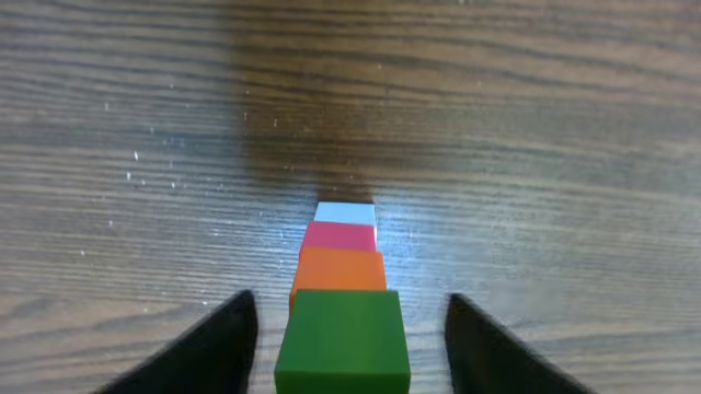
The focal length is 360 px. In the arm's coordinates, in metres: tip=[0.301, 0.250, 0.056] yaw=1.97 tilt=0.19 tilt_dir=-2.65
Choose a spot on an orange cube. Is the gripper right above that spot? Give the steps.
Orange cube: at (342, 269)
Where the gripper would land: (354, 219)
Error right in the image: about -0.003 m
Error up in the image: about 0.009 m (measured parallel to the ground, though from here the point appears below the landing spot)
Image right, in the arm's axes = (cos(yaw), sin(yaw)) = (cos(1.97), sin(1.97)) = (-0.389, 0.921)
Image up, in the arm's axes = (-sin(yaw), cos(yaw)) = (-0.921, -0.389)
Move = error right * image right + error up * image up = -0.003 * (-0.389, 0.921) + 0.009 * (-0.921, -0.389) = (-0.007, -0.006) m
Goal = tip + move = (0.301, 0.250) + (-0.007, -0.006) = (0.294, 0.244) m
Distance to move = sqrt((-0.007)^2 + (-0.006)^2) = 0.009 m
Lined up (within 0.02 m)? 0.009 < 0.02, so yes
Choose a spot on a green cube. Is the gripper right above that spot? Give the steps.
Green cube: at (342, 333)
Where the gripper would land: (354, 219)
Error right in the image: about -0.001 m
Error up in the image: about 0.009 m (measured parallel to the ground, though from here the point appears below the landing spot)
Image right, in the arm's axes = (cos(yaw), sin(yaw)) = (cos(1.97), sin(1.97)) = (-0.389, 0.921)
Image up, in the arm's axes = (-sin(yaw), cos(yaw)) = (-0.921, -0.389)
Move = error right * image right + error up * image up = -0.001 * (-0.389, 0.921) + 0.009 * (-0.921, -0.389) = (-0.008, -0.004) m
Goal = tip + move = (0.301, 0.250) + (-0.008, -0.004) = (0.293, 0.246) m
Distance to move = sqrt((-0.008)^2 + (-0.004)^2) = 0.009 m
Lined up (within 0.02 m)? 0.009 < 0.02, so yes
